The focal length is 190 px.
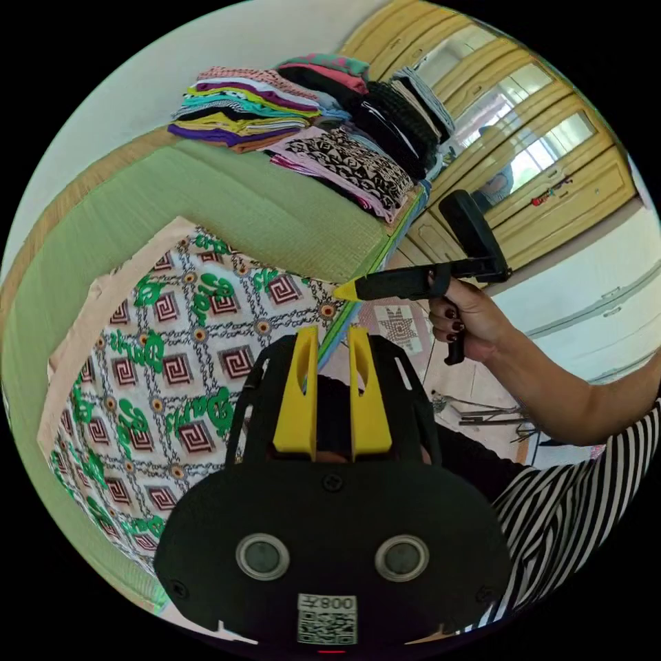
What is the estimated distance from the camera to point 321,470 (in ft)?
0.164

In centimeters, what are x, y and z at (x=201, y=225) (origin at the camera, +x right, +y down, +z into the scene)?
(-23.7, -19.8, 26.9)

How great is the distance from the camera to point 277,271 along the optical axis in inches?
11.95

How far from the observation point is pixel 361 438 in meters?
0.064

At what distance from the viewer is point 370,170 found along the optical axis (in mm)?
519

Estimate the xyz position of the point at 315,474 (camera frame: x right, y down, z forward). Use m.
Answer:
(-0.005, 0.041, 0.049)

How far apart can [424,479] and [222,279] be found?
0.320 metres

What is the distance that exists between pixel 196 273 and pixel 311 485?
0.316 metres

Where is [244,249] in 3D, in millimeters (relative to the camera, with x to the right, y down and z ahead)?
(-153, -148, 296)

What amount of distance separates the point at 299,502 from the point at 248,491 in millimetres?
16

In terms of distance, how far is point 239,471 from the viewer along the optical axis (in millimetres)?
47

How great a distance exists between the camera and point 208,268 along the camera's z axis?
0.257m

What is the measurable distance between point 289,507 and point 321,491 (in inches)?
0.40

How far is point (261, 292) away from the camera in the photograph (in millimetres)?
283

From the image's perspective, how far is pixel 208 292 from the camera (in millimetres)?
249

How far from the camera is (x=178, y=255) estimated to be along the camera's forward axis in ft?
0.773

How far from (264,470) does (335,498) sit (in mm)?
23
